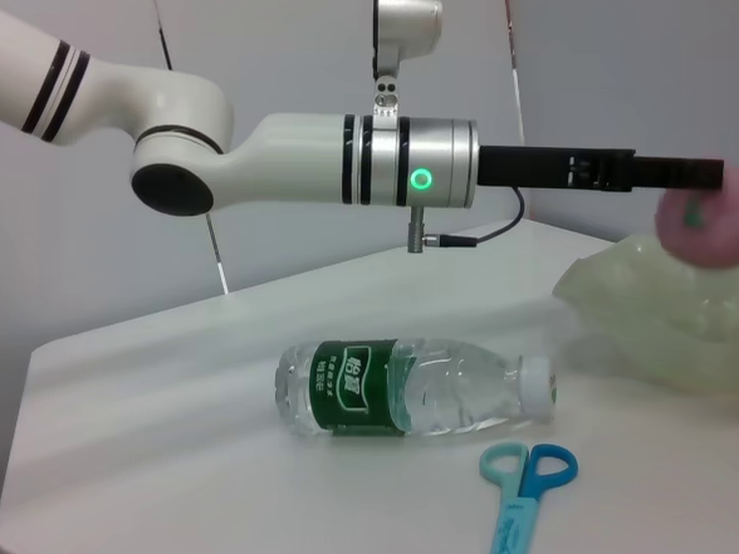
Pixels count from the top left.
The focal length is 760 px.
Is the peach at column 709, row 222 out past 9.1 inches from the camera? Format: JSON
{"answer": true}
Using depth, how far is the peach at column 709, row 222 from the spot at column 645, row 503 in inches? Format: JSON
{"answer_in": 6.4}
How far is the spot at column 475, row 434 located from the spot at column 695, row 325 in inches? Format: JSON
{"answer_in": 7.0}
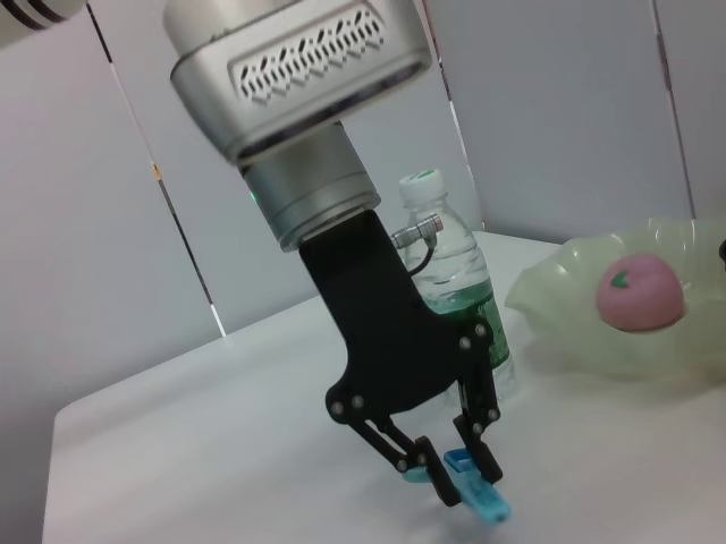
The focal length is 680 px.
Is the green fruit plate at column 568, row 306 out past 40 inches from the camera? Format: JSON
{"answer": false}
Using depth, how far is the scissors at column 477, row 499 from the peach at column 642, row 292 in inches? Format: JSON
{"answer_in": 10.1}
How far is the green fruit plate at column 568, row 306 located from the spot at column 542, row 498 in inches? Format: JSON
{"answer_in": 8.8}
